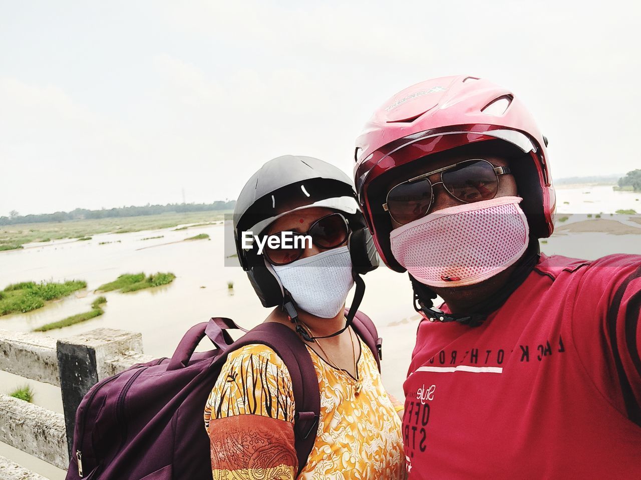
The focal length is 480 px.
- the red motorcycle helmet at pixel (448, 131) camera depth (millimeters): 603
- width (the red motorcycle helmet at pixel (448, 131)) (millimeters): 252
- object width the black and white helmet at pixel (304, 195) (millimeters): 224
